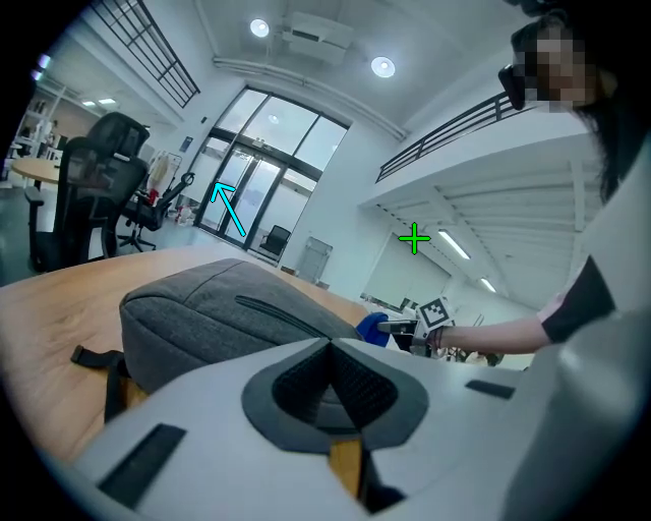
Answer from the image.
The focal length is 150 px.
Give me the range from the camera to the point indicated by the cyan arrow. Roughly 338 centimetres.
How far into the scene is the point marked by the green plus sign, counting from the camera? Somewhere near 430 centimetres.
